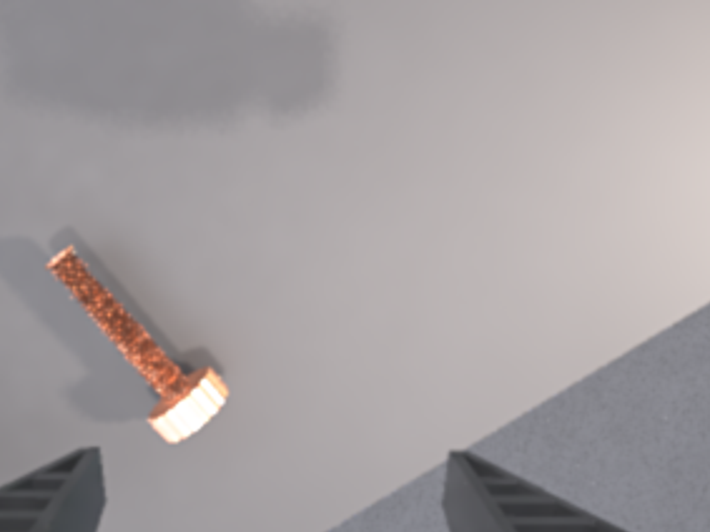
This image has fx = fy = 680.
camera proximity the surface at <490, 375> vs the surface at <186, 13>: The surface at <186, 13>
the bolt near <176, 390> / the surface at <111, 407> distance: 0.050 meters
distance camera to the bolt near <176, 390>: 0.302 meters
